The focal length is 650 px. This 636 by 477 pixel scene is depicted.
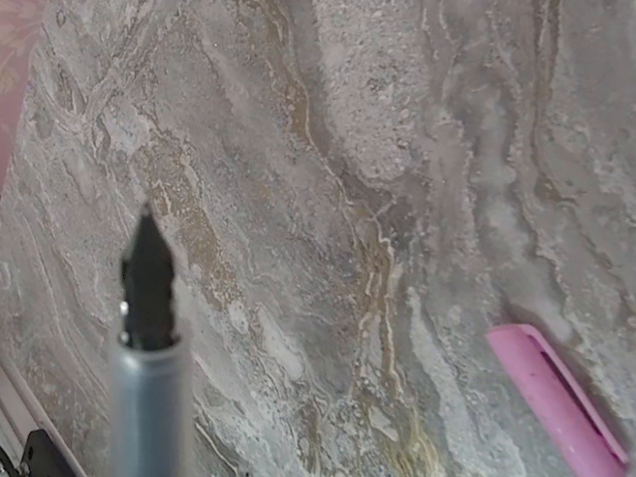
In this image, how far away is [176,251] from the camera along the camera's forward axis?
38.7 cm

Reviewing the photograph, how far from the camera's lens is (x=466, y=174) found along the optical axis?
28.6 centimetres

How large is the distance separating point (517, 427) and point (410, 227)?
81mm

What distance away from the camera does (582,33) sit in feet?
0.86

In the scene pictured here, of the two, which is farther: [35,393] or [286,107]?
[35,393]

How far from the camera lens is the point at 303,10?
329 mm

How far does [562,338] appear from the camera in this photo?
0.27 meters

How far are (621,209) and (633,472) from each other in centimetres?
8.2

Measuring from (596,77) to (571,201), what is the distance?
0.04 m

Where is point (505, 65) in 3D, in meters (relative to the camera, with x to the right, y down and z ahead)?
(0.068, -0.064, 0.276)

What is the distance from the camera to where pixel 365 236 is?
313 millimetres

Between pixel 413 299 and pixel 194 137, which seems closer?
pixel 413 299

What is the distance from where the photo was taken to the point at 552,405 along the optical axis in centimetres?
26.0

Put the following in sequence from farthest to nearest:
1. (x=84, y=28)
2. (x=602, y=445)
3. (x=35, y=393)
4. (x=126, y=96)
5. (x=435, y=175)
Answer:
(x=35, y=393) > (x=84, y=28) > (x=126, y=96) > (x=435, y=175) > (x=602, y=445)

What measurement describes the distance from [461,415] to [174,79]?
0.755 ft

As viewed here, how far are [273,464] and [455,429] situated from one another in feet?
0.33

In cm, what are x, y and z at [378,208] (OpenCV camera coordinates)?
(2.3, -1.3, 30.8)

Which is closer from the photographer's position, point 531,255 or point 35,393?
point 531,255

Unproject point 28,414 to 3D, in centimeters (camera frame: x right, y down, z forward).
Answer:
(-23.1, 13.3, 49.2)

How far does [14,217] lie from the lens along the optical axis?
1.645 ft

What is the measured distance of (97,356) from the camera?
43.4 cm

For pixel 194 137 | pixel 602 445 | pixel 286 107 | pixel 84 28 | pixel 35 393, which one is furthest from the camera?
pixel 35 393

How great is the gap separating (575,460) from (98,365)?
0.962 ft
